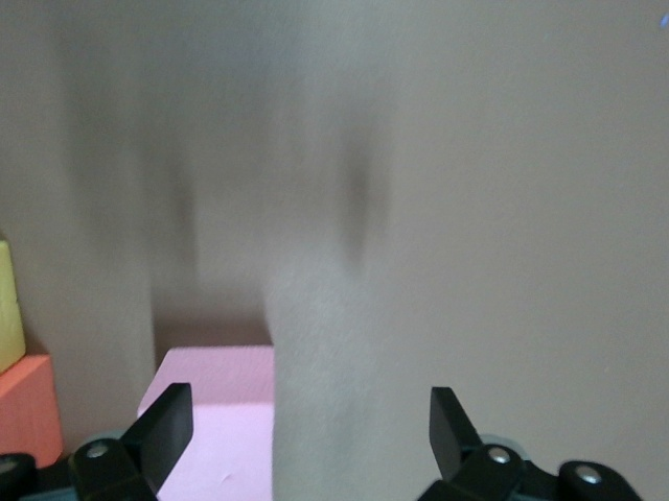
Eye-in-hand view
1. If a horizontal line swept up the image from its bottom edge, which would it touch first, the yellow block @ 13,341 or the pink block @ 224,463?
The pink block
2. Which edge of the pink block @ 224,463, right or left as the camera sees it, should a person grab to hold it at the end farthest from the gripper?
Left
3. If the pink block @ 224,463 were exchanged with the yellow block @ 13,341, would the pink block @ 224,463 have to travel rightward in the camera's view?
No
4. Trimming the image upward from its lower edge, which of the pink block @ 224,463 or the yellow block @ 13,341 is the last to be trimmed off?
The yellow block
